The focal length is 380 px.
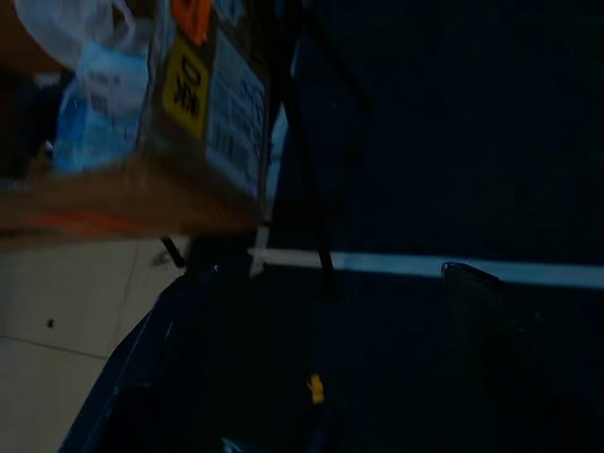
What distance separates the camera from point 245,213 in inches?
15.52

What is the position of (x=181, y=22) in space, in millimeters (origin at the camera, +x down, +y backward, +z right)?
(-166, -318, -100)

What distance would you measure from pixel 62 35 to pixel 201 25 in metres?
0.212

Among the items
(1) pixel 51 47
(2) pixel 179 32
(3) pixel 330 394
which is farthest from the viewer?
(3) pixel 330 394

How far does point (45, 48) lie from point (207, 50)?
0.818 feet

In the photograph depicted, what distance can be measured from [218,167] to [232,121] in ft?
0.196

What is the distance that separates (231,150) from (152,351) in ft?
1.040

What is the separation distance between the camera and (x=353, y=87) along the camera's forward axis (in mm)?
804

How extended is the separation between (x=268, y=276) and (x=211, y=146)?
0.478 m

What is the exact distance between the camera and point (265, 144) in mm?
444

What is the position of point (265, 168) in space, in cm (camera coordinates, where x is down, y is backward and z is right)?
(-6.1, -43.8, -4.2)

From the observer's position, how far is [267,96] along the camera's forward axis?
46.5 centimetres

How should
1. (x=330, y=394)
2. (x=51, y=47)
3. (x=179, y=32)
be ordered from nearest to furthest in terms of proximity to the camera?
1. (x=179, y=32)
2. (x=51, y=47)
3. (x=330, y=394)

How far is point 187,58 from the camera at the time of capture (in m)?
0.319

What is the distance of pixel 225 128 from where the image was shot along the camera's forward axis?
0.364 metres

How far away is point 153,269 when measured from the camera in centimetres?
91.7

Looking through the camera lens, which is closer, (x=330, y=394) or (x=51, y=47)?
(x=51, y=47)

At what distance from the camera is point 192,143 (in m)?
0.315

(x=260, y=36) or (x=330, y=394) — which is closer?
(x=260, y=36)

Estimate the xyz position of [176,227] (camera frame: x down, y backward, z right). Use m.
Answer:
(0.006, -0.397, -0.130)

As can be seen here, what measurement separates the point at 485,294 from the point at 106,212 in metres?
0.350

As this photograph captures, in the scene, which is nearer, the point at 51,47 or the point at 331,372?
the point at 51,47

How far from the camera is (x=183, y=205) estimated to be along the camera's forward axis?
0.340 meters
